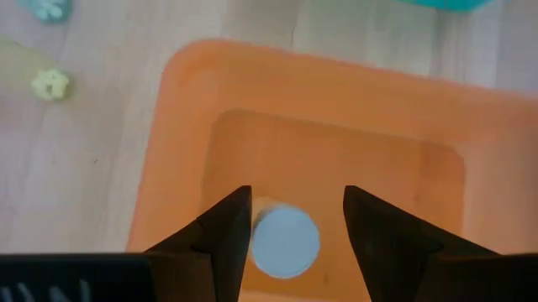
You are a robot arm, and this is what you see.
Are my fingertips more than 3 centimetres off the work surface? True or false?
True.

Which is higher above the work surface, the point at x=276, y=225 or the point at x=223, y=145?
The point at x=276, y=225.

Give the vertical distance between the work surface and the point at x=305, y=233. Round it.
Around 7 centimetres.

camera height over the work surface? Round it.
Around 17 centimetres.

